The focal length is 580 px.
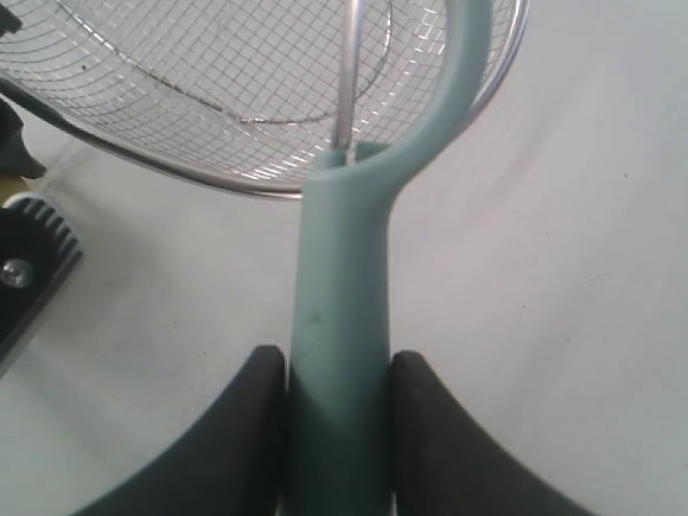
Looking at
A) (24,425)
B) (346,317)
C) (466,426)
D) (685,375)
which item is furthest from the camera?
(685,375)

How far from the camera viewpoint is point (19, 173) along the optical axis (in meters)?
0.236

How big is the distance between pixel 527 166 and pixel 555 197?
2.0 cm

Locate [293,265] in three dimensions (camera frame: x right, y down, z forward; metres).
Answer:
(-0.024, 0.003, 0.277)

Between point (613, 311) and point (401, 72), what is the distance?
154 mm

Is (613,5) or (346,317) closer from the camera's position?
(346,317)

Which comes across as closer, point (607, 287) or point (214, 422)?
point (214, 422)

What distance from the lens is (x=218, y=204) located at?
0.277m

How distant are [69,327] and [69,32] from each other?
138 mm

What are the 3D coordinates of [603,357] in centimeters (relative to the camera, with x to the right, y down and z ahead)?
(12.4, 4.7, 28.4)

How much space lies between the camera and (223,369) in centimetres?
27.1

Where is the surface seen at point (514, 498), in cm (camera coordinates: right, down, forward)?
(2.0, 2.8, 6.9)

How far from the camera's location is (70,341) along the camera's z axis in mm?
267

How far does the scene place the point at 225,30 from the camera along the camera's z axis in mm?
280

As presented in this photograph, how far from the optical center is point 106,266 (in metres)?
0.270

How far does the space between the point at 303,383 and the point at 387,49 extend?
0.218m

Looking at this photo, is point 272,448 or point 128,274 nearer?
point 272,448

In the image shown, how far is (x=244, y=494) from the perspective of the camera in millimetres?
72

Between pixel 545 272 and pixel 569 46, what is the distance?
0.115 m

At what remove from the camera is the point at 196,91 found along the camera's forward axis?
277 millimetres

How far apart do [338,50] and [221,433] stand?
234mm

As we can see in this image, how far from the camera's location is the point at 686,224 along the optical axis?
29.2 cm

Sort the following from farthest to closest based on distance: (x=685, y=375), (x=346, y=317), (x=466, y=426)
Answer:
1. (x=685, y=375)
2. (x=346, y=317)
3. (x=466, y=426)
